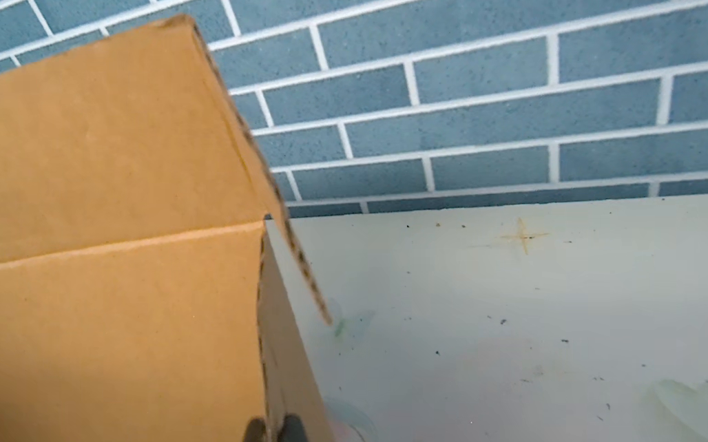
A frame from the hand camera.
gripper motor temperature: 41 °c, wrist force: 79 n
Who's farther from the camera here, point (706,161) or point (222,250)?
point (706,161)
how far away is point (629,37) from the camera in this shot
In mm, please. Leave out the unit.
320
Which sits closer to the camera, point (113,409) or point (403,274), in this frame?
point (113,409)
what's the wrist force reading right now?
79 n
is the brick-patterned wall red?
no, the wall's bricks are blue-grey.
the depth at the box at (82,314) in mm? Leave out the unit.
131
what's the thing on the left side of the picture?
it's an open cardboard box.
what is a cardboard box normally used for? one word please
storage
